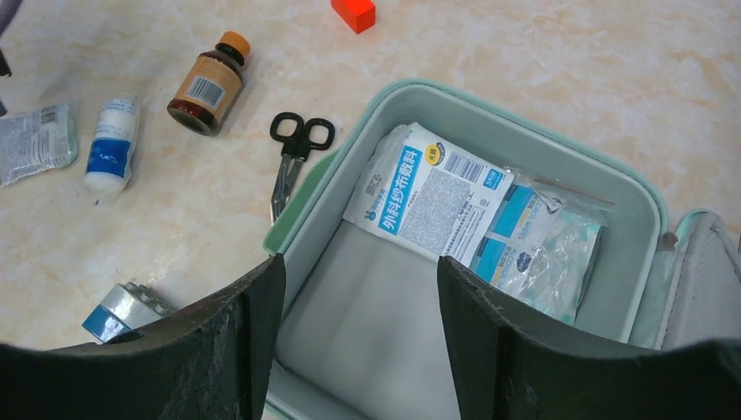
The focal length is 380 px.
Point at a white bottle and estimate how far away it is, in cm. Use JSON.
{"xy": [114, 142], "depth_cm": 33.6}
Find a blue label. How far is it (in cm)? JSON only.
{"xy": [410, 157], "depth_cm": 31.0}
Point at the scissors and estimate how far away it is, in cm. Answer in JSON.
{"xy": [297, 142], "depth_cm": 36.2}
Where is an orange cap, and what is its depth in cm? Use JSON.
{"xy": [232, 38], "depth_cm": 36.3}
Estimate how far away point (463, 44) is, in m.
0.405
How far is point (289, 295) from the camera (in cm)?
29.3
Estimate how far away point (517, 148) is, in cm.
29.6
